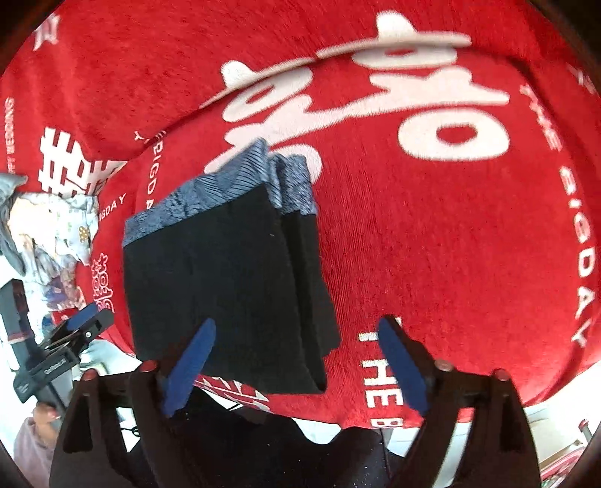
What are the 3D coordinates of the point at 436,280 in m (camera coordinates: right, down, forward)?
(0.118, 0.020, 0.169)

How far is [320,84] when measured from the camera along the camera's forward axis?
0.721 ft

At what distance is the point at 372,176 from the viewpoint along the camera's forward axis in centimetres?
19.5

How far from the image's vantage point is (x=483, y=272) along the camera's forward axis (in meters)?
0.151

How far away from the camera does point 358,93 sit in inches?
7.89

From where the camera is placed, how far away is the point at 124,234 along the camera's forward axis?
259mm

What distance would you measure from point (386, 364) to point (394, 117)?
0.238 m

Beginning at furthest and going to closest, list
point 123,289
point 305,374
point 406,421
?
point 123,289 → point 406,421 → point 305,374

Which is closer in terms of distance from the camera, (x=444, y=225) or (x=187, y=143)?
(x=444, y=225)

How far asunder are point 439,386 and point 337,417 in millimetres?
225

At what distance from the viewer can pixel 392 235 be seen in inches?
7.36

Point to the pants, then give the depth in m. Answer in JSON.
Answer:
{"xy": [225, 278], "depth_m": 0.170}

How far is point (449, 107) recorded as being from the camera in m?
0.159

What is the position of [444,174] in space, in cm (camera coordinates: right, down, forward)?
(13.1, -7.2, 16.7)

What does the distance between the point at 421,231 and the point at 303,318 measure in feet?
0.399

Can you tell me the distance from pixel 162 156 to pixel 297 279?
380 millimetres

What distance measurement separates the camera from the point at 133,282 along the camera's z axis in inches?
9.76

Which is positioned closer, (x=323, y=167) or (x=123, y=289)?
(x=323, y=167)
